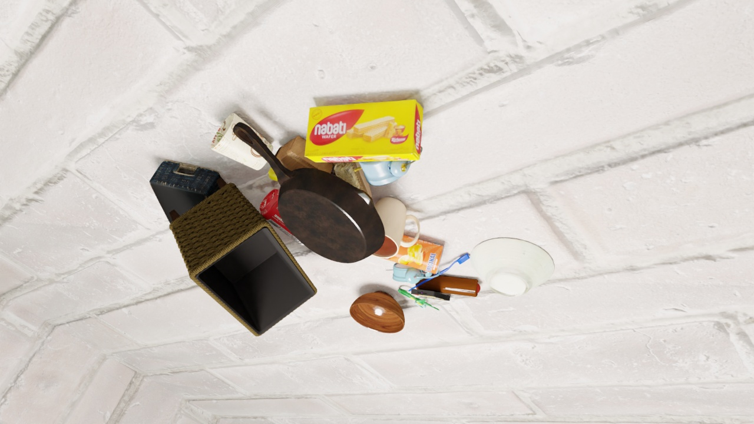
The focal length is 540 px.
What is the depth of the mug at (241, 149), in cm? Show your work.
Edges: (213, 136), (267, 163)
True span across the view ~ 11.8 cm
Span in the image = sqrt((267 - 213)**2 + (163 - 136)**2) = 60 px
Depth = focal length * true span / span in the image = 540 * 11.8 / 60 = 106.2 cm
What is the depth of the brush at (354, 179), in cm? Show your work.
Edges: (333, 168), (371, 192)
True span across the view ~ 9.0 cm
Span in the image = sqrt((371 - 333)**2 + (192 - 168)**2) = 45 px
Depth = focal length * true span / span in the image = 540 * 9.0 / 45 = 108.0 cm
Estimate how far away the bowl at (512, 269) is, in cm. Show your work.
Edges: (472, 264), (554, 264)
True span across the view ~ 17.4 cm
Span in the image = 554 - 472 = 82 px
Depth = focal length * true span / span in the image = 540 * 17.4 / 82 = 114.6 cm
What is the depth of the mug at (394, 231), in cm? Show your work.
Edges: (389, 196), (389, 258)
True span across the view ~ 12.4 cm
Span in the image = 258 - 196 = 62 px
Depth = focal length * true span / span in the image = 540 * 12.4 / 62 = 108.0 cm
